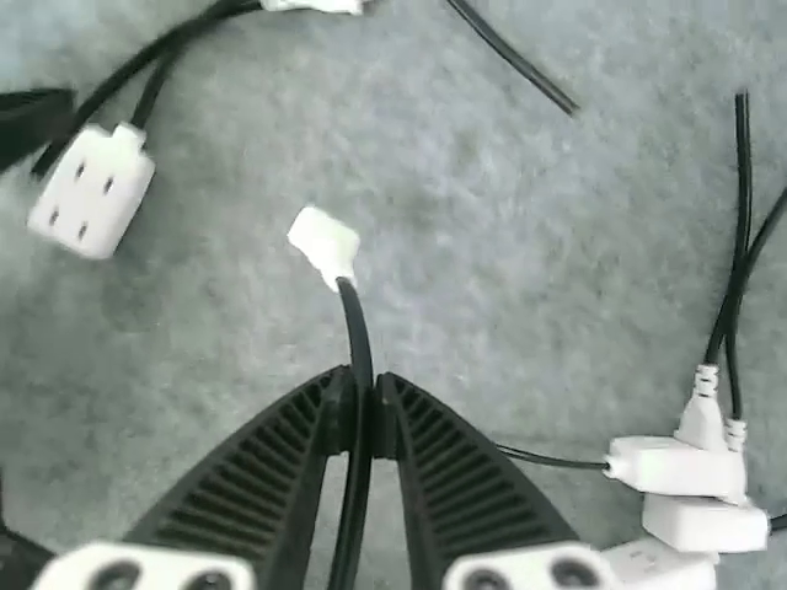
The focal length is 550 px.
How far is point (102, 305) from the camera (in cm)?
25.3
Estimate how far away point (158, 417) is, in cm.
26.2
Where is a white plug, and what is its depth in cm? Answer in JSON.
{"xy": [86, 208], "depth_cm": 22.8}
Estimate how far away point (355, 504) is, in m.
0.120
